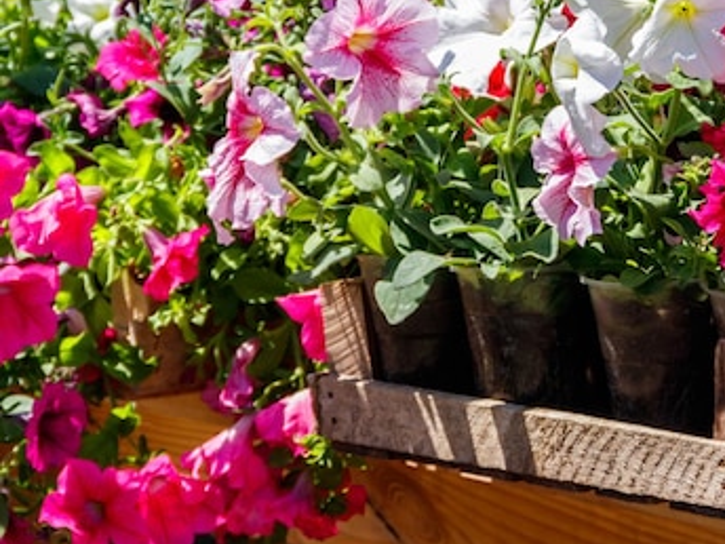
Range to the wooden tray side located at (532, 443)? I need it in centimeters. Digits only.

184

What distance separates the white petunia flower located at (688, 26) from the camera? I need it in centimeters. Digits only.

172

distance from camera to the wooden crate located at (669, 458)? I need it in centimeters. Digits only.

177

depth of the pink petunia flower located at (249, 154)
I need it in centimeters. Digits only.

185

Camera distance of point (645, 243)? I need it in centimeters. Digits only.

181

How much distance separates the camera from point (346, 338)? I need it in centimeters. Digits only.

195

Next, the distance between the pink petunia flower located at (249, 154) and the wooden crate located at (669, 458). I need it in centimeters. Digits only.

30

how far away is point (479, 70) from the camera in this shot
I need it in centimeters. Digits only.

179

